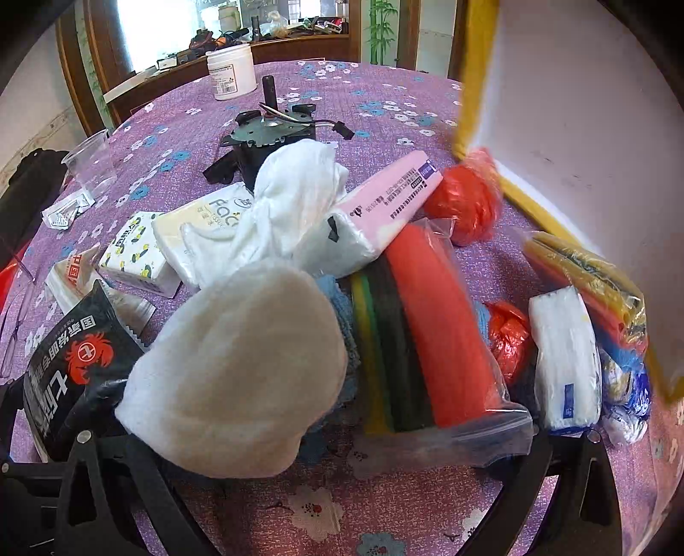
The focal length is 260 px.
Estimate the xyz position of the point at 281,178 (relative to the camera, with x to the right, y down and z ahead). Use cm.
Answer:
(-2.3, -4.8, 10.0)

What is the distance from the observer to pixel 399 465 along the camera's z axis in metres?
0.090

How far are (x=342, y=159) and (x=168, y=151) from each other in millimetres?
235

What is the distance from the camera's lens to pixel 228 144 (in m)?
0.131

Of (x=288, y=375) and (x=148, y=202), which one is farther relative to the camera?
(x=148, y=202)

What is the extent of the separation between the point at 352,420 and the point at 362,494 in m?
0.033

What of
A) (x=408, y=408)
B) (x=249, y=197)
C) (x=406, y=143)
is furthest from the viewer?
(x=406, y=143)

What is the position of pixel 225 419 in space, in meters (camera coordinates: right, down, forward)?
(-0.024, 0.026, 0.047)

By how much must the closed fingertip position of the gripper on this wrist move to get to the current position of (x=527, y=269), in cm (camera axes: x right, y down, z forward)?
(12.5, -5.3, 1.1)

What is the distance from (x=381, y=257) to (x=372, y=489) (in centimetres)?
9.2

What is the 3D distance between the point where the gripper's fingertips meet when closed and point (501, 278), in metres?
0.110

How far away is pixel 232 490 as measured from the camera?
0.082 meters

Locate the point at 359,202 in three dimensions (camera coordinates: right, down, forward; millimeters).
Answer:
(7, -32, 86)

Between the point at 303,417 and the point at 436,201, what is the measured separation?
0.363 ft

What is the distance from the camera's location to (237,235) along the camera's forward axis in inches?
4.02

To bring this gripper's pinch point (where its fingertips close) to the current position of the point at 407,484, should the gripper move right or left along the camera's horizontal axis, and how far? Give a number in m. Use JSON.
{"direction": "right", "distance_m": 0.028}

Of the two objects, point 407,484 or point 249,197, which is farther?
point 249,197

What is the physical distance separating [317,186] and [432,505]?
0.144 m

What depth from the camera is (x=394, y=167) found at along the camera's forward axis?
0.100 meters

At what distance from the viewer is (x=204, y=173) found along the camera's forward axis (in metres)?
0.185

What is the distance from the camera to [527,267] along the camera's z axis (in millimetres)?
142

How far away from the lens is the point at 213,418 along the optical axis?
46 millimetres

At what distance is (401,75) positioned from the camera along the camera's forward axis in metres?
0.419

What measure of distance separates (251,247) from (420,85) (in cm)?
53.7

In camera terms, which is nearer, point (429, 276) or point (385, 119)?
point (429, 276)

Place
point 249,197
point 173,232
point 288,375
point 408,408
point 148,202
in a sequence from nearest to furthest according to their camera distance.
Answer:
point 288,375 → point 408,408 → point 173,232 → point 249,197 → point 148,202

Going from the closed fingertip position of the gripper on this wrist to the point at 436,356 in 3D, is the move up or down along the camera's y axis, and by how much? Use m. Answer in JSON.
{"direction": "up", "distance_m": 0.019}
